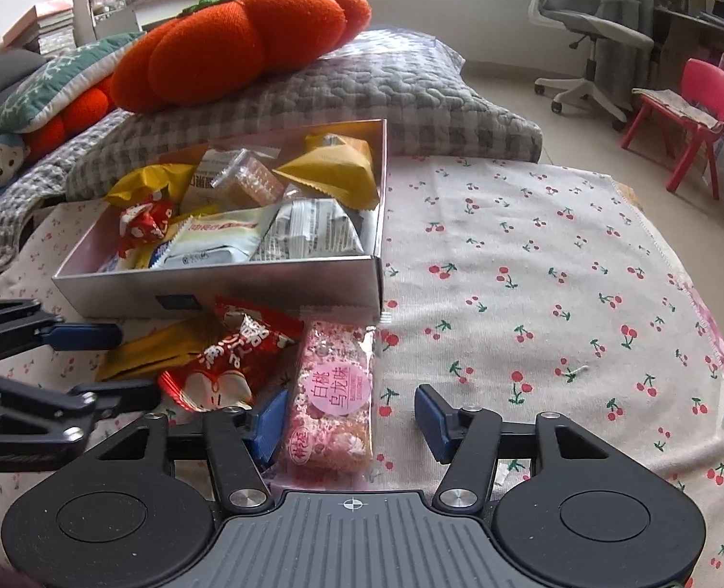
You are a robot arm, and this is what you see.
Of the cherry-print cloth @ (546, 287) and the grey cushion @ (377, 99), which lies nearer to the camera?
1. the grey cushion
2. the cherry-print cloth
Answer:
2
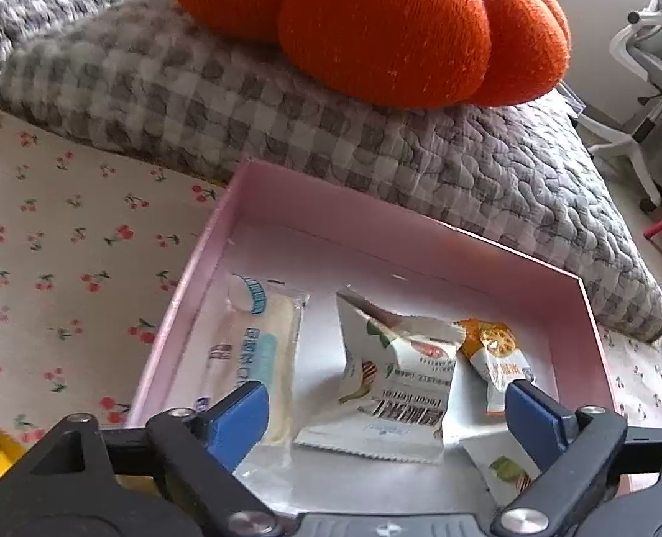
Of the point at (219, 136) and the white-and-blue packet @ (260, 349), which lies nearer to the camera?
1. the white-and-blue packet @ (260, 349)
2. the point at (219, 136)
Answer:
1
